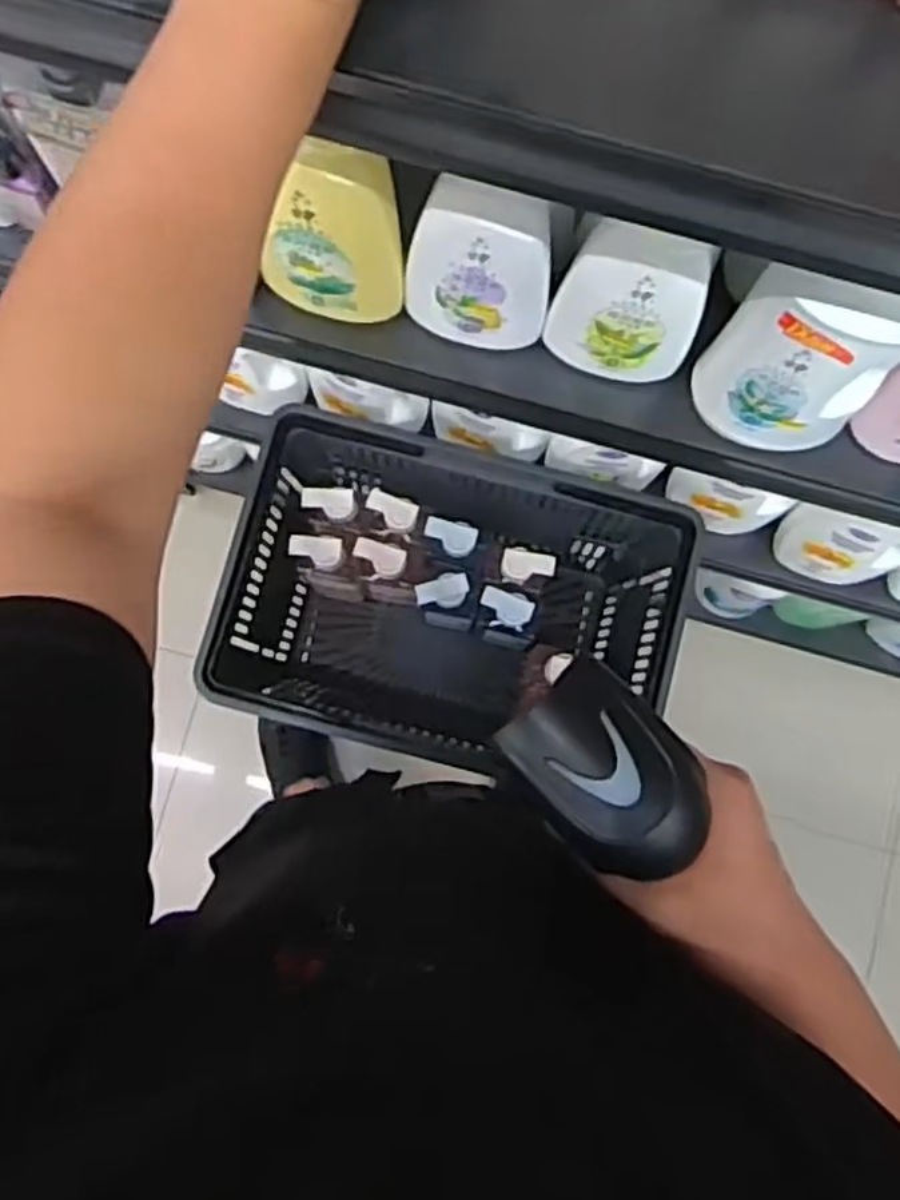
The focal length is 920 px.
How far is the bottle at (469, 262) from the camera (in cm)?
66.2
